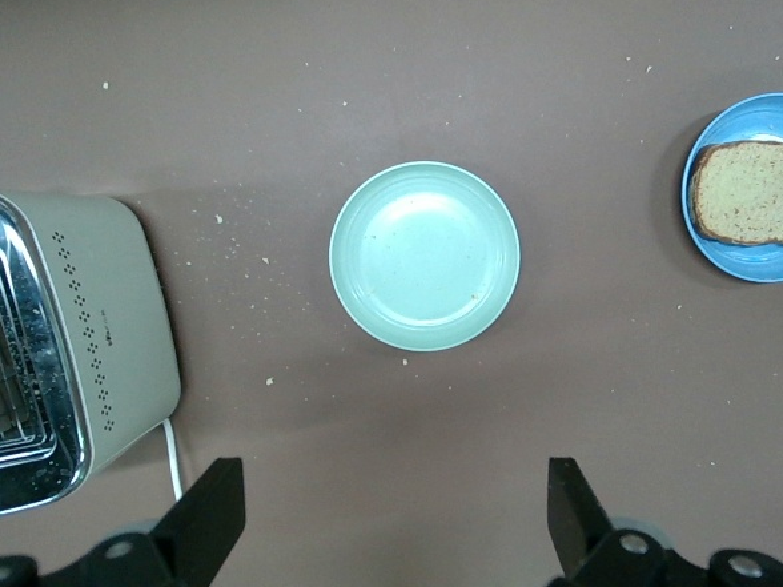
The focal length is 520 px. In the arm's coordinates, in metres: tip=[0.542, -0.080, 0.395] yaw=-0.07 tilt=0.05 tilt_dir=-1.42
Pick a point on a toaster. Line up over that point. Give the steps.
Toaster: pixel (89, 380)
Spot straight below the gripper: (417, 281)
Error right in the image ~ -0.258 m
Error up in the image ~ -0.048 m
Image right, in the arm's axes = (cos(yaw), sin(yaw)) = (cos(-0.07), sin(-0.07)) = (0.998, -0.070)
Image up, in the arm's axes = (-sin(yaw), cos(yaw)) = (0.070, 0.998)
Move = error right * image right + error up * image up = -0.258 * (0.998, -0.070) + (-0.048) * (0.070, 0.998) = (-0.261, -0.030) m
Target = tip + move = (0.542, -0.080) + (-0.261, -0.030) = (0.281, -0.110) m
Distance to move = sqrt((-0.261)**2 + (-0.030)**2) = 0.263 m
Already lined up (within 0.02 m)? 0.263 >= 0.02, so no
